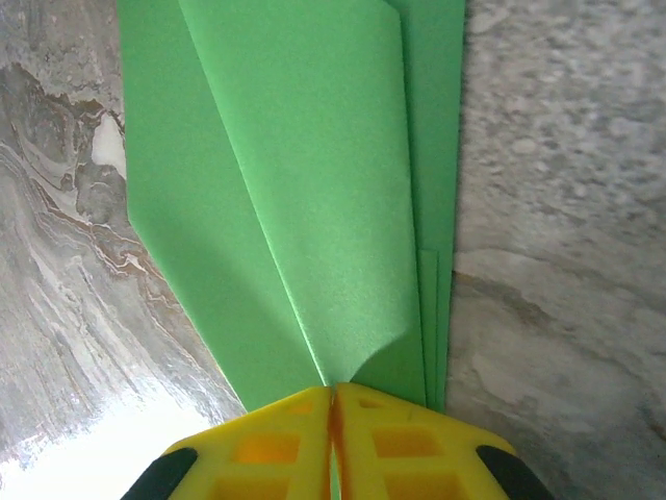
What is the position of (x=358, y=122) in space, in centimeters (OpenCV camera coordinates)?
(0.5, -2.4, 7.6)

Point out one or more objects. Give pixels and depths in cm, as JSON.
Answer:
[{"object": "paper plane", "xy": [302, 188], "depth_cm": 8.7}]

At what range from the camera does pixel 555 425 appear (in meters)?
0.07

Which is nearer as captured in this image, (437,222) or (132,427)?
(437,222)

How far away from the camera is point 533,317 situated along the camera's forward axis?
6.8 centimetres

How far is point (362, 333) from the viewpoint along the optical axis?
0.09m

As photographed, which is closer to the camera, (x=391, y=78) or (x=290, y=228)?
(x=391, y=78)

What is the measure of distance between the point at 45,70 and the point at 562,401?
7.12 inches

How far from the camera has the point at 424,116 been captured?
2.78 inches

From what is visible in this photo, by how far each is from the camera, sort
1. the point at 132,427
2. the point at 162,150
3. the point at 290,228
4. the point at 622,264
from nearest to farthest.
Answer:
the point at 622,264 < the point at 290,228 < the point at 162,150 < the point at 132,427

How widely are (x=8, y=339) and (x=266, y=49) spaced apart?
0.22m

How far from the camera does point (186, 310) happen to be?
12.1 cm

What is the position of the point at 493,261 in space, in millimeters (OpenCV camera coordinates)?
(27, 2, 69)

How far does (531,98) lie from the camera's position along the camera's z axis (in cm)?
6.2

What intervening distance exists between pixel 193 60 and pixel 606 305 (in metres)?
0.10

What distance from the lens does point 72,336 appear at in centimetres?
16.9

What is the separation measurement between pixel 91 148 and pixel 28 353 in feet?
0.43

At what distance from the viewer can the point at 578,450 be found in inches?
2.65
